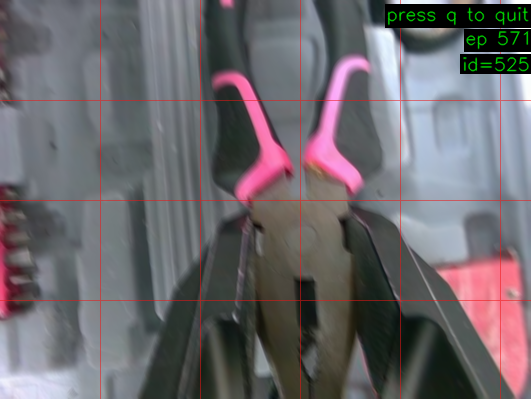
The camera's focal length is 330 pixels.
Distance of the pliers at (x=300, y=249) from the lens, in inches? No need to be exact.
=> Around 3in
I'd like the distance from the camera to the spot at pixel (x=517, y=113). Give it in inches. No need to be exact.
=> Around 5in
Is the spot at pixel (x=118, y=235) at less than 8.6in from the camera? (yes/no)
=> Yes
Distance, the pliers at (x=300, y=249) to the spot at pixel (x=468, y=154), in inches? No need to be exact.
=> Around 3in
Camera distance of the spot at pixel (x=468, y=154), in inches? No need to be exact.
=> Around 5in
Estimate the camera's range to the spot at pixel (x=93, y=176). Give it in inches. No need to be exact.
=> Around 5in
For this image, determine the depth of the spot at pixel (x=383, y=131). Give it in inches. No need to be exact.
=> Around 5in
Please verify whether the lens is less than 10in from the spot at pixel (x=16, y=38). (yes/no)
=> Yes
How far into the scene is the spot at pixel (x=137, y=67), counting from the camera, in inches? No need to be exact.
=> Around 5in
